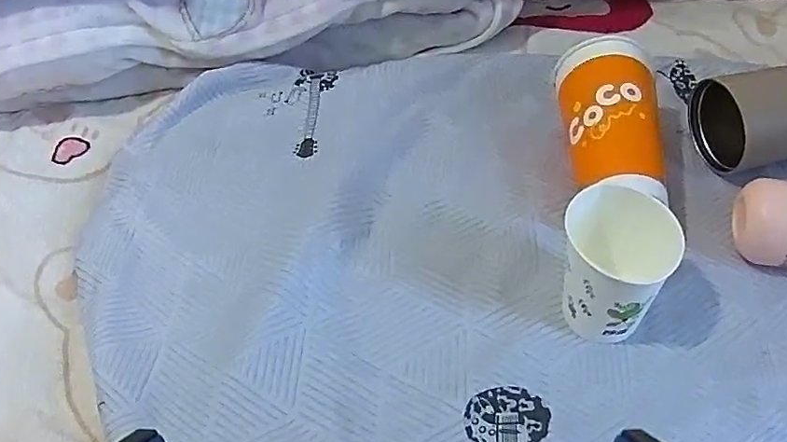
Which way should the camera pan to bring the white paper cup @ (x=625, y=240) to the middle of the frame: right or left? right
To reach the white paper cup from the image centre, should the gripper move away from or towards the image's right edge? towards
